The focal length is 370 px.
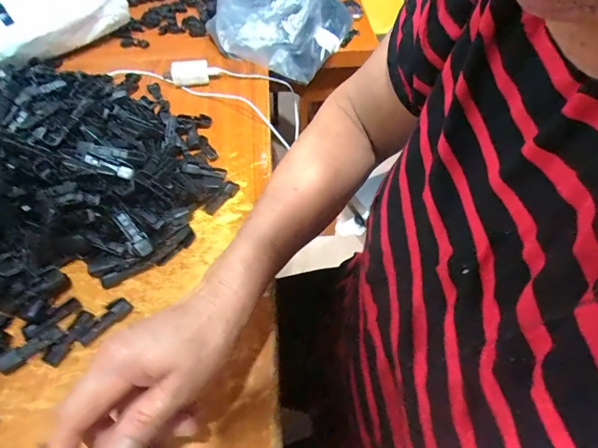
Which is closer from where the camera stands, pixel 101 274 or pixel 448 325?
pixel 448 325

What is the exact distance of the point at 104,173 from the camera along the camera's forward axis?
0.399m

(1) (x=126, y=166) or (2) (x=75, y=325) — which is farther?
(1) (x=126, y=166)

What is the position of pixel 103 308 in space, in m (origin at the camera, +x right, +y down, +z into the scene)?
(-0.186, 0.080, 0.357)

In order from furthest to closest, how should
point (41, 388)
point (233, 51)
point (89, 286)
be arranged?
point (233, 51)
point (89, 286)
point (41, 388)

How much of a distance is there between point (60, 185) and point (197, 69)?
30.2 cm

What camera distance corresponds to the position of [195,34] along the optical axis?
27.99 inches

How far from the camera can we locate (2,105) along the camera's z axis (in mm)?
412

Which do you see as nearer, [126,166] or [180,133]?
[126,166]

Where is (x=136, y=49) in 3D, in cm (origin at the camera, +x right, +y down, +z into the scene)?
(-29.5, -31.7, 68.3)

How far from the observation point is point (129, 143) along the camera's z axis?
1.439ft

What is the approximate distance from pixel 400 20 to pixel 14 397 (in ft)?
1.414

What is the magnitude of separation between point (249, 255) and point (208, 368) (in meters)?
0.080

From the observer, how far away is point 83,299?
1.186 ft

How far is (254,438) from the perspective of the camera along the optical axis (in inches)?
11.47

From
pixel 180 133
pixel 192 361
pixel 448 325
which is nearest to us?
pixel 448 325

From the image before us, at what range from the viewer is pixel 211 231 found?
41.5 cm

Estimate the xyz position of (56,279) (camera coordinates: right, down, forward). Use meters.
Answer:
(-0.228, 0.052, 0.354)

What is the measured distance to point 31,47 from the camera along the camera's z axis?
1.911 feet

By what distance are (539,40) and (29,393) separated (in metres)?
0.431

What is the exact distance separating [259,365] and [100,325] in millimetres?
152

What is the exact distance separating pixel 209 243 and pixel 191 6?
62.7 centimetres

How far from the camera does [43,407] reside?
0.307 metres
